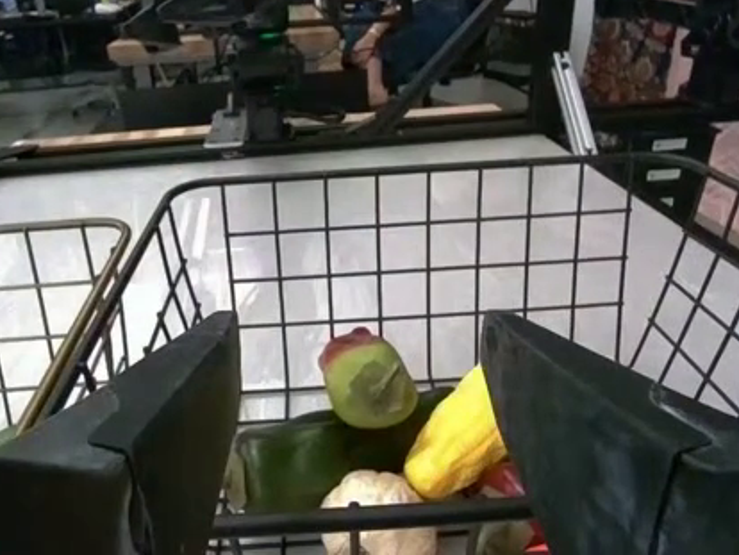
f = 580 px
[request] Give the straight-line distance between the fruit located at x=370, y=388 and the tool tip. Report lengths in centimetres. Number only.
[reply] 13.8
